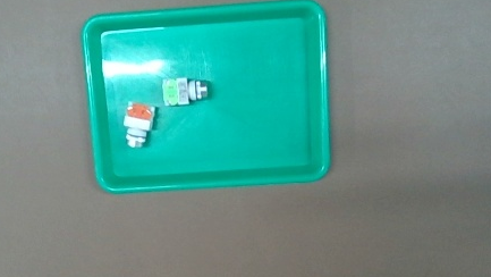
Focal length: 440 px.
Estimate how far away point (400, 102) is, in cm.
63.8
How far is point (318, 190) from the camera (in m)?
0.658
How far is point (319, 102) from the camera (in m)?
0.623
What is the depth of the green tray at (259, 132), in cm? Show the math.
True size ≈ 33.5 cm
Edges: (89, 105), (325, 89)
Size in the image = sqrt((325 - 89)^2 + (105 - 89)^2) = 237 px
Depth = focal length * true size / size in the image = 440 * 33.5 / 237 = 62.2 cm
